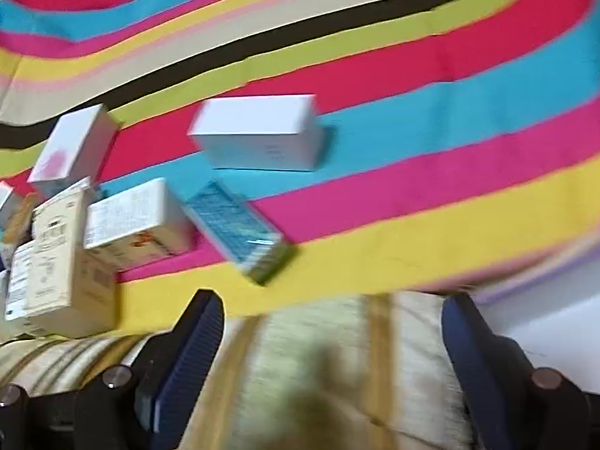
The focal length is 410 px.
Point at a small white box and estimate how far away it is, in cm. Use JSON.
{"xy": [262, 133], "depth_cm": 25.8}
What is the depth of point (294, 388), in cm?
15.4
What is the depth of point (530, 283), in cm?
20.6
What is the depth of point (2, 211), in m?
0.30
